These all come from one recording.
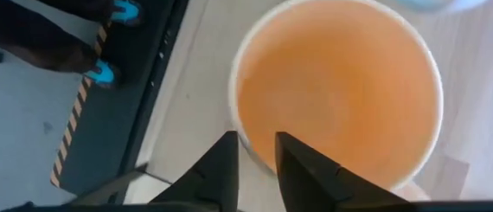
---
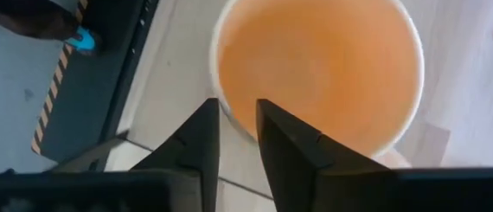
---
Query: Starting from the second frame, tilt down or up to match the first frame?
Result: up
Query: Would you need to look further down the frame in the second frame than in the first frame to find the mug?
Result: no
